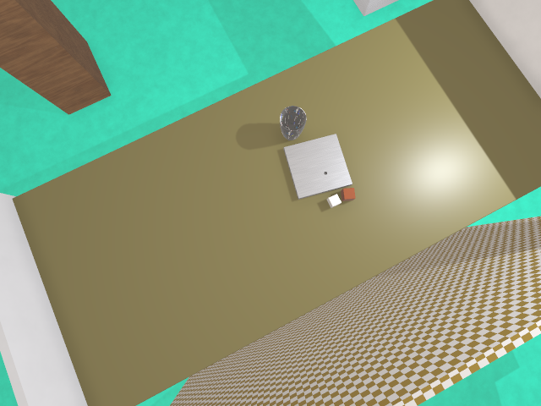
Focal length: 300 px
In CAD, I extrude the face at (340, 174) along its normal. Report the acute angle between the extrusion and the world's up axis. 0 degrees
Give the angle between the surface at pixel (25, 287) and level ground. 90 degrees
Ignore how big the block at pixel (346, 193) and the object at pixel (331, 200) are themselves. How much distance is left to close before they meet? 10 millimetres
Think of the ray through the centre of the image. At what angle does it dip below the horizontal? 80 degrees
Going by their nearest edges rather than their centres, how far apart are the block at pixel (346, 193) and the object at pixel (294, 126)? 200 millimetres
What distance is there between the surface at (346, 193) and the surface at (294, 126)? 259 millimetres
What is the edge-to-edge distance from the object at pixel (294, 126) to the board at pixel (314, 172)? 16 millimetres
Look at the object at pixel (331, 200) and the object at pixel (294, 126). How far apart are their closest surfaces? 200 millimetres
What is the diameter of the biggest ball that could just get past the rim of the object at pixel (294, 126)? 72 millimetres
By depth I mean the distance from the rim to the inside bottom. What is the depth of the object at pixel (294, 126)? 92 millimetres
